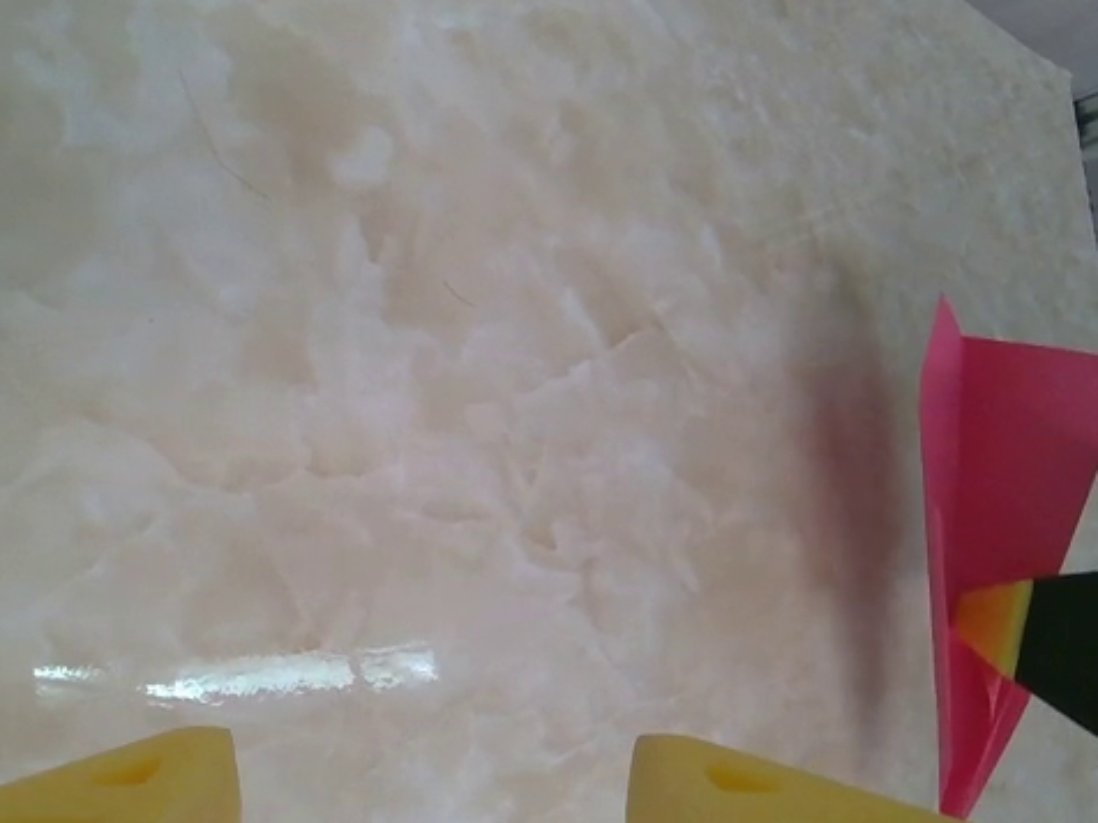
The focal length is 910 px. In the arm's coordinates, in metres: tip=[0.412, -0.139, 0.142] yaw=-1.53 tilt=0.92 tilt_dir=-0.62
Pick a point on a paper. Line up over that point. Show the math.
Paper: pixel (1009, 462)
Spot straight below the gripper: (55, 707)
Offset right in the image ≈ 0.292 m
Offset up in the image ≈ 0.079 m
Image right, in the arm's axes = (cos(yaw), sin(yaw)) = (cos(-1.53), sin(-1.53)) = (0.041, -0.999)
Image up, in the arm's axes = (-sin(yaw), cos(yaw)) = (0.999, 0.041)
Move = offset right * image right + offset up * image up = 0.292 * (0.041, -0.999) + 0.079 * (0.999, 0.041) = (0.091, -0.288) m
Target = tip + move = (0.412, -0.139) + (0.091, -0.288) = (0.503, -0.427) m
Length of the move = sqrt(0.091^2 + (-0.288)^2) = 0.302 m
Lined up already (within 0.02 m)? 0.302 >= 0.02, so no
